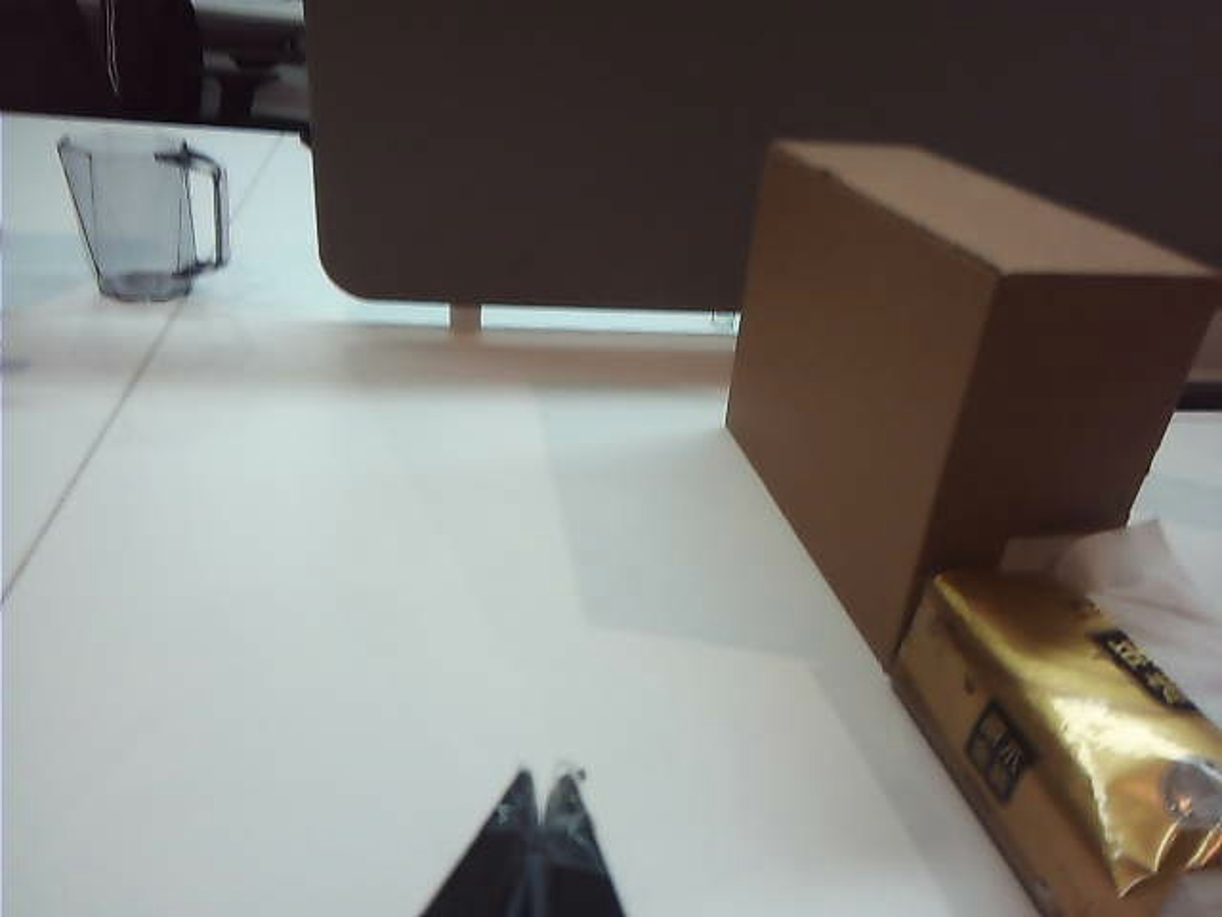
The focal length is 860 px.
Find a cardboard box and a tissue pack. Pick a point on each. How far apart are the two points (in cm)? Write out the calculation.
Cardboard box: pixel (965, 354), depth ≈ 30.6 cm
Tissue pack: pixel (1075, 746), depth ≈ 26.8 cm
Difference in the image plane ≈ 12.7 cm
Depth difference = 30.6 - 26.8 = 3.8 cm
Straight-line distance = √(difference in the image plane² + depth difference²) = √(12.7² + 3.8²) = 13.3 cm
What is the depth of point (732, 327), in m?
0.737
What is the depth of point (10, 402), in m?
0.491
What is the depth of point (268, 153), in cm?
113.2
